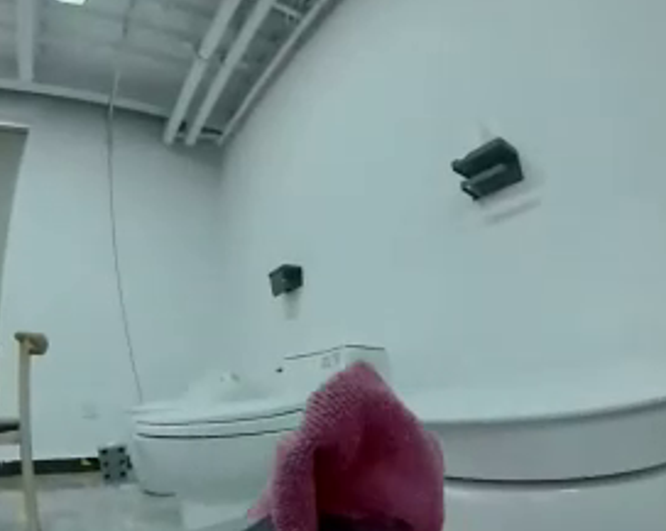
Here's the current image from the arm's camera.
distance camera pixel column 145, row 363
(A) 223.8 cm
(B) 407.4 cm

A

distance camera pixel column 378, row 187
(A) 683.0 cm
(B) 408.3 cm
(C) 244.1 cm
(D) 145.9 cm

D

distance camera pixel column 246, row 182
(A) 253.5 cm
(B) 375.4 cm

A

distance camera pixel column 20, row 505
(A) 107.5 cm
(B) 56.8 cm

A

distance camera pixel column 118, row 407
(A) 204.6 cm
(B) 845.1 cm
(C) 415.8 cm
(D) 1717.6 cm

A

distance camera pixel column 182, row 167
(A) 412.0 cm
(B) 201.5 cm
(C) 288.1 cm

C

